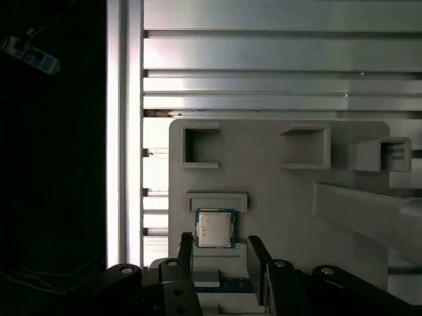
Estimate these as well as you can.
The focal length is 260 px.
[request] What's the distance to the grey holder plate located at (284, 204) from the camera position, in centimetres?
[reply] 25.7 centimetres
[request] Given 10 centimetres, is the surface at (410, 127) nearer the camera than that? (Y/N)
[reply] N
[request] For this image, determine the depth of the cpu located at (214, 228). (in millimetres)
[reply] 245 millimetres
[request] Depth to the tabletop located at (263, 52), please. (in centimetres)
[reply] 26.2 centimetres
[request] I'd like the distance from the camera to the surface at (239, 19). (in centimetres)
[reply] 26.2 centimetres
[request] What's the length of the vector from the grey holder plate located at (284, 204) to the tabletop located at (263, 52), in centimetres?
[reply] 15.3 centimetres
